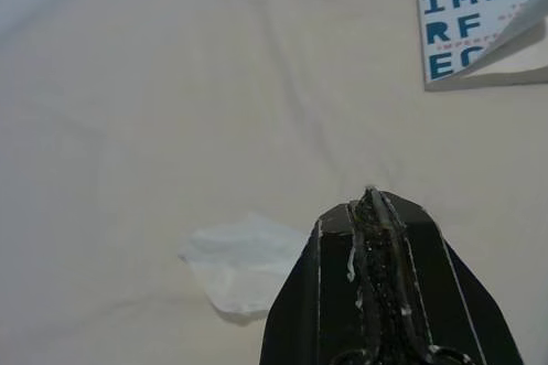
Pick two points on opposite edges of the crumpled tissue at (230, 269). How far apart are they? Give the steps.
Physical size ≈ 8.6 cm
Endpoints: (211, 304), (260, 216)
Size in pixels = √((260 − 211)² + (304 − 216)²) = 101 px
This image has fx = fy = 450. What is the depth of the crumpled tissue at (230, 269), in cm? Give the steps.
Distance from the camera = focal length × physical size / size in pixels = 450 × 8.6 / 101 = 38.3 cm
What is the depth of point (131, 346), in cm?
34.8
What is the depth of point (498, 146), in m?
0.42
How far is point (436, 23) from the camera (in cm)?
53.0
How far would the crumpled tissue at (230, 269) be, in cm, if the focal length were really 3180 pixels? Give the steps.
Distance from the camera = focal length × physical size / size in pixels = 3180 × 8.6 / 101 = 270.8 cm
